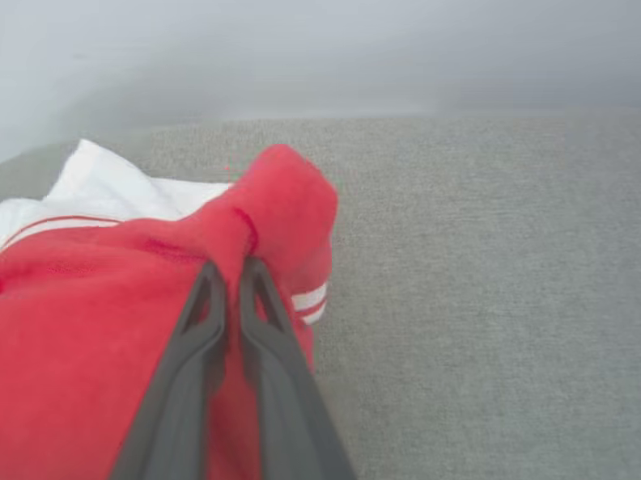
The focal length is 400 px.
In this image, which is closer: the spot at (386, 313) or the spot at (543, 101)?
The spot at (386, 313).
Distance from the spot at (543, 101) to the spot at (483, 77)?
Around 8.0 centimeters.
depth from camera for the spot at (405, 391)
Around 19.6 centimeters.
